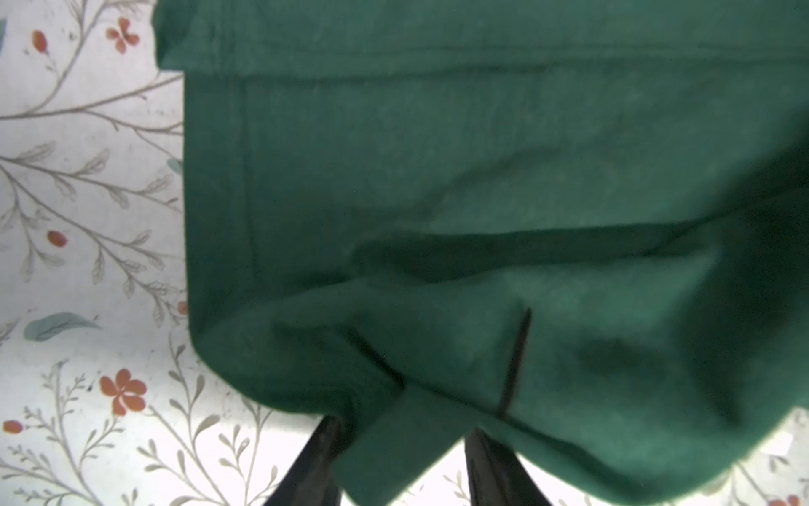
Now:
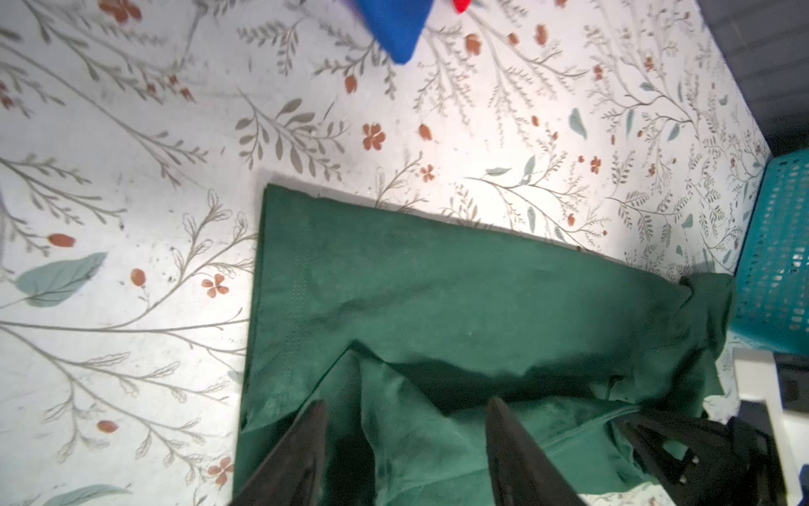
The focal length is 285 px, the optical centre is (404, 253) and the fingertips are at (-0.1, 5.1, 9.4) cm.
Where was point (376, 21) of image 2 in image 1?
out of view
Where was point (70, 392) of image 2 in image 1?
[15, 196]
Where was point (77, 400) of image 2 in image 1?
[22, 205]
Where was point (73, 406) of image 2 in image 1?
[21, 213]
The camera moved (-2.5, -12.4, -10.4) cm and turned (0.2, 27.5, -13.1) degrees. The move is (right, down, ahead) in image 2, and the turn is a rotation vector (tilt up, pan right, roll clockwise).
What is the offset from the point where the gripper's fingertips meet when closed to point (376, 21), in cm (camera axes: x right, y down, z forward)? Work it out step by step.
In image 1: out of view, so can't triangulate
Estimated depth ≈ 14.5 cm
Right of the camera ≈ -1.4 cm
Down from the camera ≈ -11.1 cm
From the fingertips = (right, down, depth) − fingertips = (-1.4, -11.1, 14.5) − (-0.1, 5.1, 9.4) = (-1.3, -16.2, 5.1) cm
Would the fingertips close on that exact spot? no
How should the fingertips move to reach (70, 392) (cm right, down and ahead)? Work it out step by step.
In image 1: (15, 196)
Lens distortion: small
Corrected for the turn = (15, 196) rotated by (-0.2, -27.5, 13.1) degrees = (-1247, -311)
Parallax in x = -1247 − 70 = -1317 px
Pixels from centre = -1247 − 404 = -1651 px
Depth = (focal length × move right − pixels from centre × move ahead) ÷ parallax = (285 × (-2.5) − (-1651) × (-10.4)) ÷ (-1317) = (-712.5 − 17170.4) ÷ (-1317) = -17882.9 ÷ (-1317) = 13.6 cm
Right of the camera ≈ -16.0 cm
Down from the camera ≈ 6.2 cm
From the fingertips = (right, down, depth) − fingertips = (-16.0, 6.2, 13.6) − (-0.1, 5.1, 9.4) = (-15.9, 1.1, 4.2) cm
Would the fingertips close on that exact spot? no
